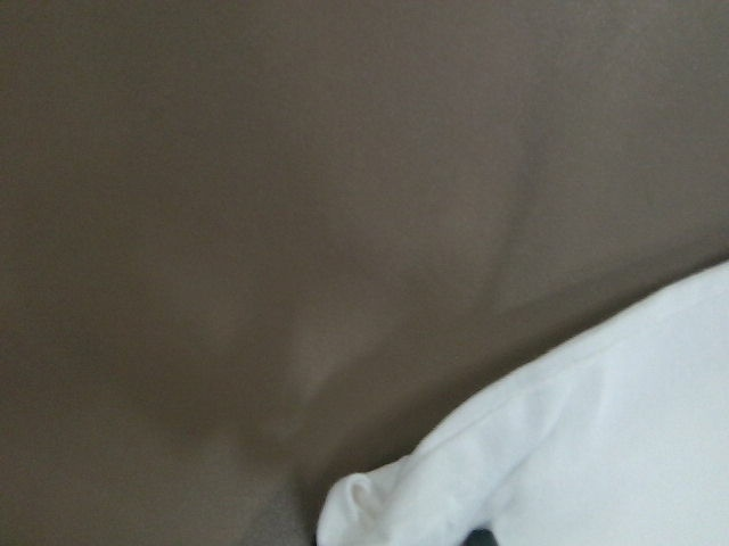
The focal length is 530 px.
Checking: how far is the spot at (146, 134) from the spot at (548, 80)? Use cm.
10.8 centimetres
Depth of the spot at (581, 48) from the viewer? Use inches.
5.7 inches
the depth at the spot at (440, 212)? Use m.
0.147 metres
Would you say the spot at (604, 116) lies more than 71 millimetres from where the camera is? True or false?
true
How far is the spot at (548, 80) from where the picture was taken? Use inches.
5.7 inches
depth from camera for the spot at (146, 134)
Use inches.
5.2 inches
